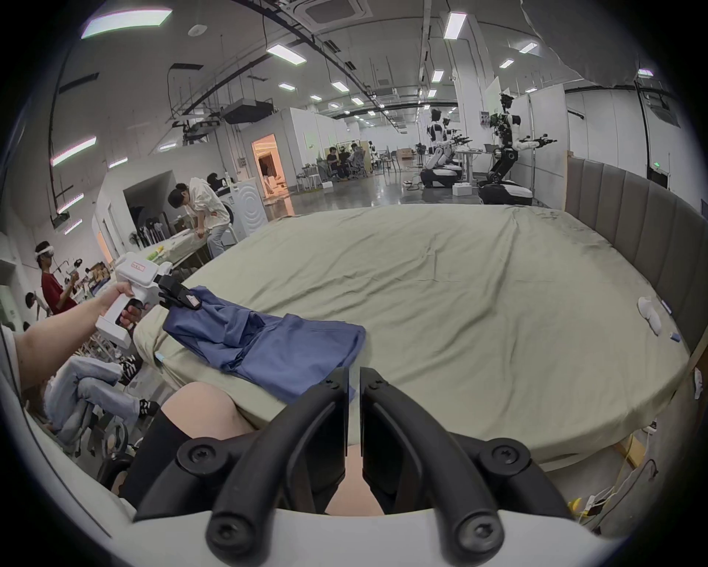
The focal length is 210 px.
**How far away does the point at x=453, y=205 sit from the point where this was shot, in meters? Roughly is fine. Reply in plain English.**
The photo places the point at x=453, y=205 at a depth of 1.0 m.

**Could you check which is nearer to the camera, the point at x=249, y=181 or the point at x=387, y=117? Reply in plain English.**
From the camera's viewpoint, the closer of the point at x=249, y=181 and the point at x=387, y=117 is the point at x=249, y=181.

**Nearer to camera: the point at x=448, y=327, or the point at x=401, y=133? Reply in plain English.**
For the point at x=448, y=327 versus the point at x=401, y=133, closer to the camera is the point at x=448, y=327.

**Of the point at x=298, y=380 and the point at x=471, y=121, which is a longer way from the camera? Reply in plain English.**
Between the point at x=298, y=380 and the point at x=471, y=121, the object deeper in the scene is the point at x=471, y=121.

